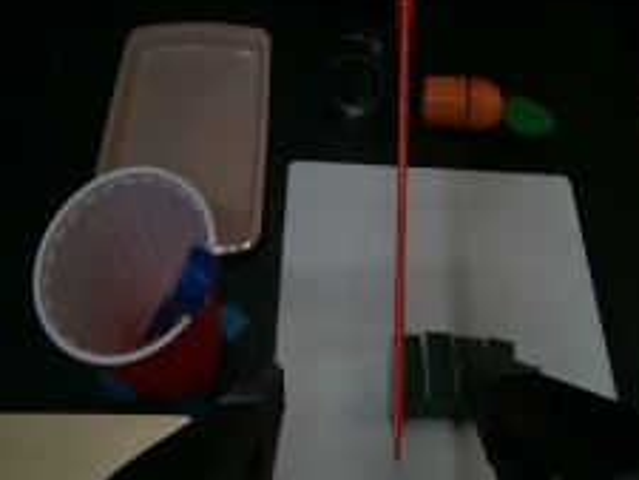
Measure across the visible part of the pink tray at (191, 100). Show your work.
Actual size: about 16.2 cm
Edge pixels: (106, 131), (264, 142)
Size in pixels = sqrt((264 - 106)^2 + (142 - 131)^2) = 158 px
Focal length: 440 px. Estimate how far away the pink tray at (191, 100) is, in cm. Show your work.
Distance from the camera = focal length * actual size / size in pixels = 440 * 16.2 / 158 = 45.1 cm
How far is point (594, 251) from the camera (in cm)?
44.8
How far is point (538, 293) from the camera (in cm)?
42.7
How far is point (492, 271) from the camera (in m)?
0.44
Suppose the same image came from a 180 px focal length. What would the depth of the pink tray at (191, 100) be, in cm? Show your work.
Distance from the camera = focal length * actual size / size in pixels = 180 * 16.2 / 158 = 18.5 cm
